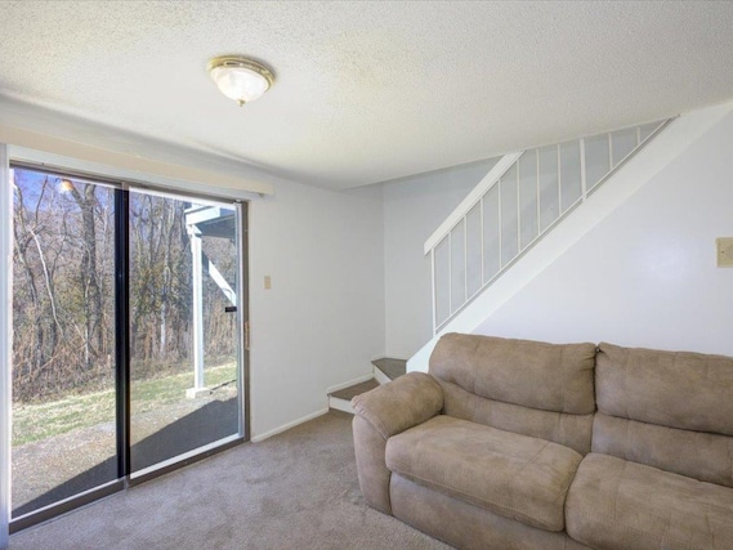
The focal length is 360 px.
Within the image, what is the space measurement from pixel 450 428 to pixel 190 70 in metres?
2.22

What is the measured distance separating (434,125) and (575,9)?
3.32 ft

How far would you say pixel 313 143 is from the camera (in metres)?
2.46

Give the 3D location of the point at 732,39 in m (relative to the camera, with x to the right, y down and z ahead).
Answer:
(1.43, -0.92, 1.39)

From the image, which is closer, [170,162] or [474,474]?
[474,474]

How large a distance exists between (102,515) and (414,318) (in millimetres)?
3179

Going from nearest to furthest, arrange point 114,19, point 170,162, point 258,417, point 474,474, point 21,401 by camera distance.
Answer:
point 114,19, point 474,474, point 21,401, point 170,162, point 258,417

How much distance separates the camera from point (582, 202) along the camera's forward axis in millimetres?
2342

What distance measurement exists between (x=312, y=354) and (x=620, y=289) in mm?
2628

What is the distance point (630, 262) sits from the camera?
2.16m

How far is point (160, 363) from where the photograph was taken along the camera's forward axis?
263cm

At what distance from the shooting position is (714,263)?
1944mm

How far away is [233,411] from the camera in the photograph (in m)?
3.07

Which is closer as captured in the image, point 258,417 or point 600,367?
point 600,367

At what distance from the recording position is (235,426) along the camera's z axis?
3069 millimetres

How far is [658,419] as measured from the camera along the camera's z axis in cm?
175

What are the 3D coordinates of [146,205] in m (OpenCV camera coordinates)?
(-1.54, -0.49, 2.57)

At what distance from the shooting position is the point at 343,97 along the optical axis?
182cm

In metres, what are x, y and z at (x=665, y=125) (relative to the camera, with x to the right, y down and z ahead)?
(1.78, -0.89, 2.13)

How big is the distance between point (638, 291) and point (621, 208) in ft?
1.69

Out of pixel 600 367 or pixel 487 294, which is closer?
pixel 600 367

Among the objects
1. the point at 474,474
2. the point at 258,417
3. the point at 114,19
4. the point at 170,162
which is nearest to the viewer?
the point at 114,19

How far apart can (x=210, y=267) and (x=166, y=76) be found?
1567mm
